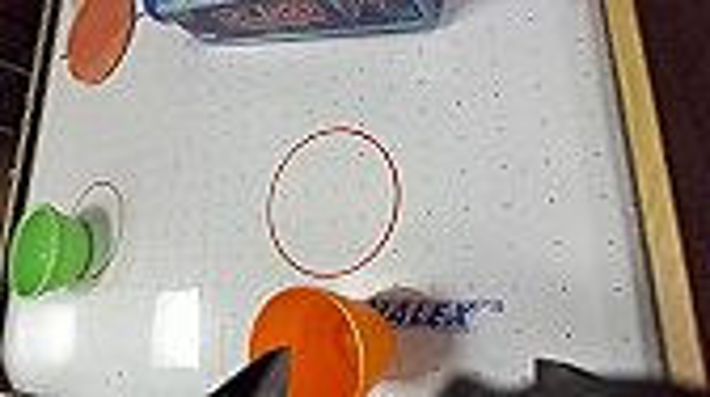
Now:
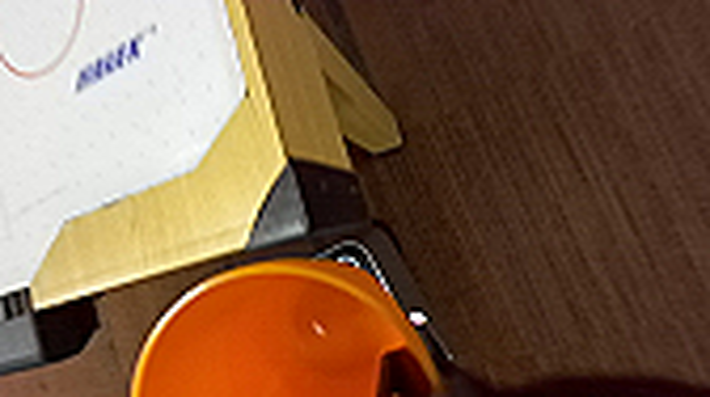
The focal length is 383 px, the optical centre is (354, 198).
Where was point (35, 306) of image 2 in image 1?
out of view
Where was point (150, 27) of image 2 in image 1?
[493, 302]
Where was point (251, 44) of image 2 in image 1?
out of view
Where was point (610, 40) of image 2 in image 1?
out of view
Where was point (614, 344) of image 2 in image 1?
out of view
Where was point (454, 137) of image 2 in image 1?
hidden
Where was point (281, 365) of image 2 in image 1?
out of view
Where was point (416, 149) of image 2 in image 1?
hidden
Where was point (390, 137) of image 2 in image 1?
hidden
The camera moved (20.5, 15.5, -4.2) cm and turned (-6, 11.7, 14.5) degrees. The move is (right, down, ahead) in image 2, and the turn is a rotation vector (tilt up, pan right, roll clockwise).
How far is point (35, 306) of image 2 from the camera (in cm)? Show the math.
In image 1: out of view, so can't triangulate
Depth by eye ≈ 32.5 cm
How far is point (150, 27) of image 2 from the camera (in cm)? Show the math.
In image 1: (493, 302)
Lens distortion: small
Without the rotation = (493, 302) rotated by (6, -11.7, -14.5) degrees = (423, 230)
Disparity in x = 423 - 150 = 273 px
Pixels from centre = 423 - 354 = 69 px
Depth = (focal length × move right - pixels from centre × move ahead) / disparity = (383 × 20.5 - 69 × (-4.2)) / 273 = (7851.5 - (-289.8)) / 273 = 8141.3 / 273 = 29.8 cm
